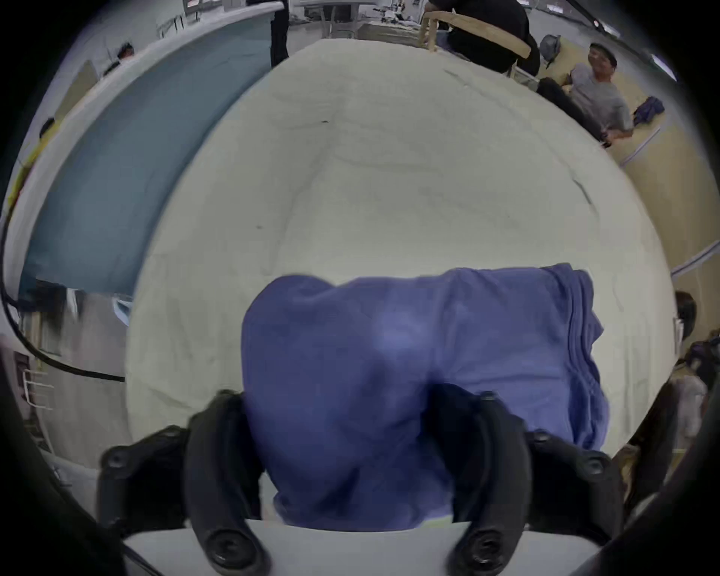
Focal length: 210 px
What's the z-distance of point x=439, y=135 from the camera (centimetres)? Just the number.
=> 19.7
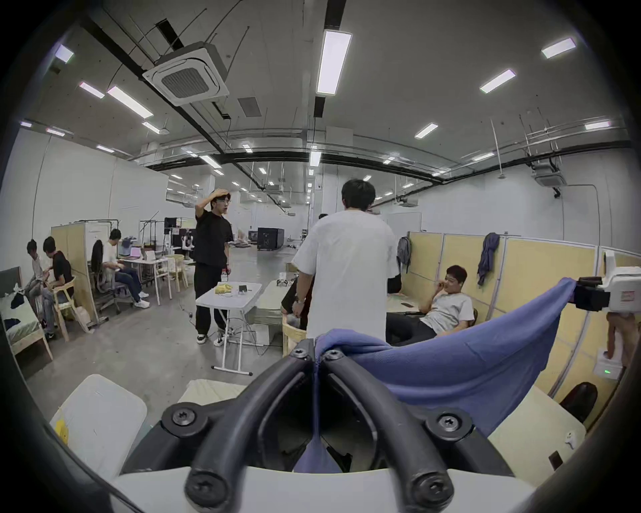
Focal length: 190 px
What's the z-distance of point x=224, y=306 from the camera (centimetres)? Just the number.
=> 126.5
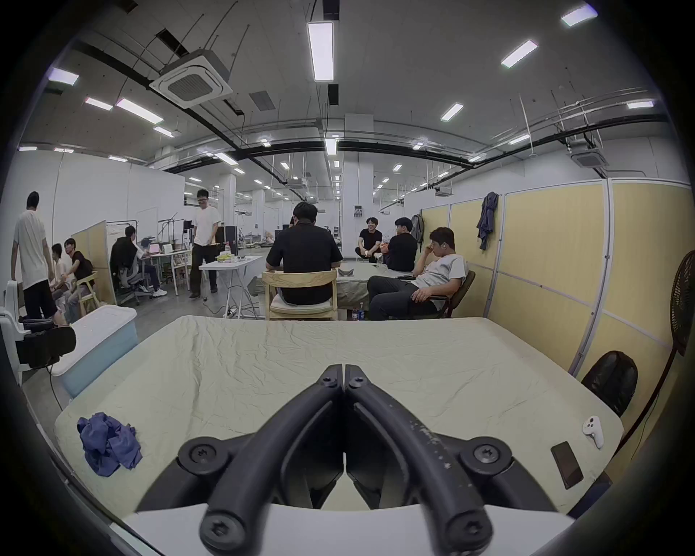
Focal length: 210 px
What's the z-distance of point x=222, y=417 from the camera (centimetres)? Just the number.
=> 42.6
